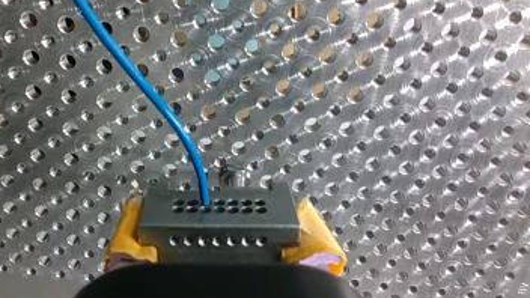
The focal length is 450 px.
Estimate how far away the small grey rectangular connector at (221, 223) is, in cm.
12.5
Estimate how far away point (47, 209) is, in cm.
29.6
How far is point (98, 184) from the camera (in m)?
0.28
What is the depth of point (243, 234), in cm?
12.4
